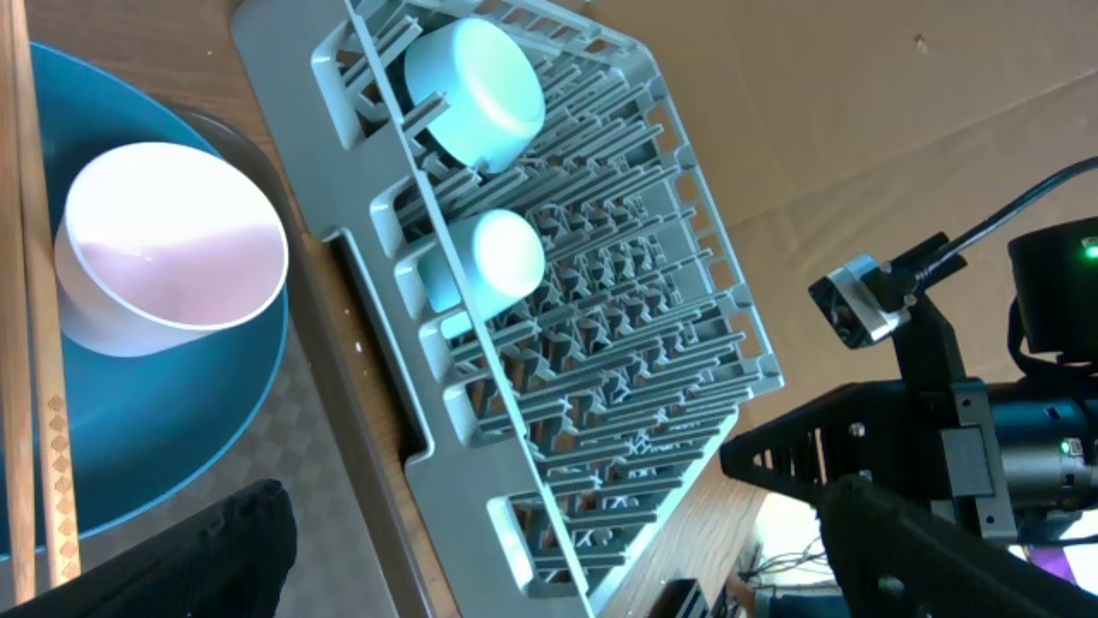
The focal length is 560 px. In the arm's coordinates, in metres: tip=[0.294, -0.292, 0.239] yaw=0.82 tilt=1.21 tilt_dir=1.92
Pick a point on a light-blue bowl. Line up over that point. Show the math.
Light-blue bowl: pixel (162, 405)
Spot straight below the gripper: (90, 574)
Error right in the image ≈ -0.002 m
Error up in the image ≈ 0.069 m
Image right, in the arm's axes = (cos(yaw), sin(yaw)) = (cos(0.82), sin(0.82)) = (0.682, 0.731)
Image up, in the arm's axes = (-sin(yaw), cos(yaw)) = (-0.731, 0.682)
Move = error right × image right + error up × image up = -0.002 × (0.682, 0.731) + 0.069 × (-0.731, 0.682) = (-0.052, 0.046) m
New position = tip + move = (0.294, -0.292) + (-0.052, 0.046) = (0.242, -0.246) m
Length of the move = √((-0.052)² + 0.046²) = 0.069 m
Lined up to begin with (within 0.02 m)? 0.069 ≥ 0.02, so no
